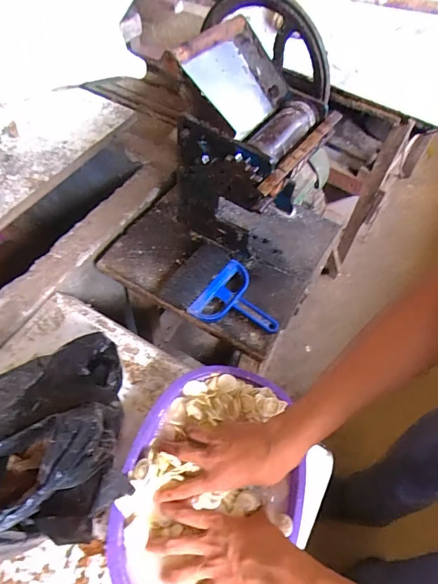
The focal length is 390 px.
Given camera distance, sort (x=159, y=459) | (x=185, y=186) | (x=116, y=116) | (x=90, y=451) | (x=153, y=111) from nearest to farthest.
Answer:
(x=90, y=451), (x=159, y=459), (x=185, y=186), (x=116, y=116), (x=153, y=111)

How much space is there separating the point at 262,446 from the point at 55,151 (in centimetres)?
77.8

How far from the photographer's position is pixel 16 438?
0.316 meters

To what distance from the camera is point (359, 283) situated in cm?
151.3

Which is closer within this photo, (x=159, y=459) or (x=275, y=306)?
(x=159, y=459)

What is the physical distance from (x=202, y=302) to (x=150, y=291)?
0.328ft

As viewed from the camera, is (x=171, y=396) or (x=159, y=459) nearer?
(x=159, y=459)

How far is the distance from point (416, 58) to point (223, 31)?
20.20 inches

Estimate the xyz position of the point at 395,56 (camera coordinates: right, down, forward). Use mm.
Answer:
(377, -501, 824)

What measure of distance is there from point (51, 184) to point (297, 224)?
1.755 ft

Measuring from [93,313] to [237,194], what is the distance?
32.8cm

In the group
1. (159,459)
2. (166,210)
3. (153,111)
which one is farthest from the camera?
(153,111)

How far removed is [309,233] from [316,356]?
63.6 centimetres

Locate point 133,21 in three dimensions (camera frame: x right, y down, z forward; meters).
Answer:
(-0.278, -0.883, 1.265)

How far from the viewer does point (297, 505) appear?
48.1cm

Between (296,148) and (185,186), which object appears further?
(185,186)

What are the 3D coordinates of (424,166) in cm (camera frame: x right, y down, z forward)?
(95.6, -58.4, 180.4)

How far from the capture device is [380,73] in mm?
839

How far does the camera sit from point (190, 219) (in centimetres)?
73.7

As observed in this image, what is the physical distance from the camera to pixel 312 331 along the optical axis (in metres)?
1.344

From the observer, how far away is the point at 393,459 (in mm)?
798

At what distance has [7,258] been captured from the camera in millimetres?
1541

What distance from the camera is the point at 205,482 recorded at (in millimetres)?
459
